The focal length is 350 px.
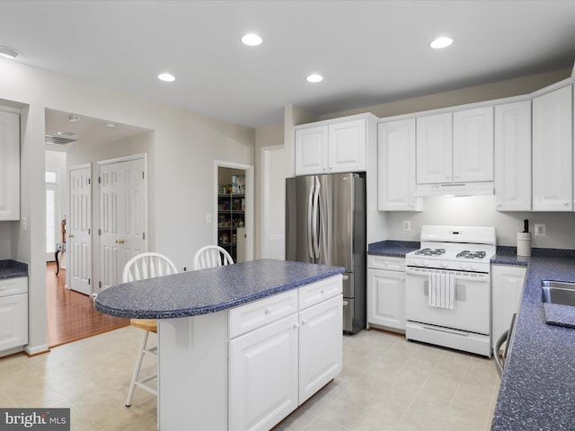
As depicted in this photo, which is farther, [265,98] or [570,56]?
[265,98]

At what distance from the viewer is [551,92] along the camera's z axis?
9.57 feet

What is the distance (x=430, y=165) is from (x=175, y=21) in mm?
2725

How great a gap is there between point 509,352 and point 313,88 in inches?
126

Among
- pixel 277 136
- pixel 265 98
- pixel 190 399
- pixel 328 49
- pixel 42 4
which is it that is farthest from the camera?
pixel 277 136

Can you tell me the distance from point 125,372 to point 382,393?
2.03 metres

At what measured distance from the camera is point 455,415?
2.25 meters

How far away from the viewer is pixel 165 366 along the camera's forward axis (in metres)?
1.85

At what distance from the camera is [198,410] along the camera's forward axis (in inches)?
70.0

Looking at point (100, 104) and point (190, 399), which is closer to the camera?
point (190, 399)

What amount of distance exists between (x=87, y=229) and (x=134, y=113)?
249 cm

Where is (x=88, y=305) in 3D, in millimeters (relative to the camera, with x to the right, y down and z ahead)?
(-2746, 1246, 4836)

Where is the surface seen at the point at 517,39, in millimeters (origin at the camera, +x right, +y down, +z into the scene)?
(1735, -1329, 2639)

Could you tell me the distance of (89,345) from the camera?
3426 millimetres

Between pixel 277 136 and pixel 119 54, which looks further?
pixel 277 136

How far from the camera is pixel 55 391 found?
255 centimetres

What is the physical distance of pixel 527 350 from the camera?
1.08 meters

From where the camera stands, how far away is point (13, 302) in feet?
10.2

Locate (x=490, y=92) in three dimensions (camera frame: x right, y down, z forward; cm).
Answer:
(206, -125, 355)

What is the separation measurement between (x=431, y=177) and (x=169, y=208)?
121 inches

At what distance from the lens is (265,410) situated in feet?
6.36

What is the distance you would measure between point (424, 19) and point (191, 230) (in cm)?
349

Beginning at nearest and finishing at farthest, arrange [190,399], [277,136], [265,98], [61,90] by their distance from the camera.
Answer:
[190,399]
[61,90]
[265,98]
[277,136]
